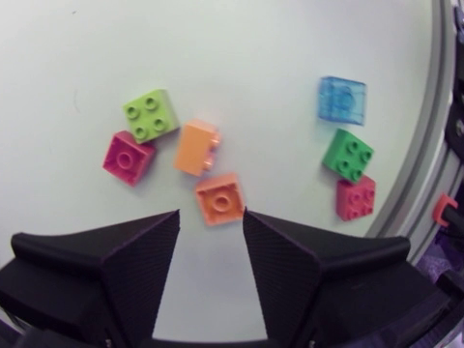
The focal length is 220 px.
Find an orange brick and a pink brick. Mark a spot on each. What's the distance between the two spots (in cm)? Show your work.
Orange brick: at (217, 191), depth ≈ 15.8 cm
Pink brick: at (356, 193), depth ≈ 14.4 cm
Offset in the image plane ≈ 11.0 cm
Depth offset = 15.8 − 14.4 = 1.4 cm
Total distance = √(offset in the image plane² + depth offset²) = √(11.0² + 1.4²) = 11.1 cm
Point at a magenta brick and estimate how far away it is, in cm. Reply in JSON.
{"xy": [130, 155], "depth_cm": 15.6}
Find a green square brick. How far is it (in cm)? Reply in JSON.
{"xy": [349, 153], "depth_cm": 14.0}
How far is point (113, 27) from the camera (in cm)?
15.3
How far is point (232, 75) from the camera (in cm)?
15.5
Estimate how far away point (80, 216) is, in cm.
20.7
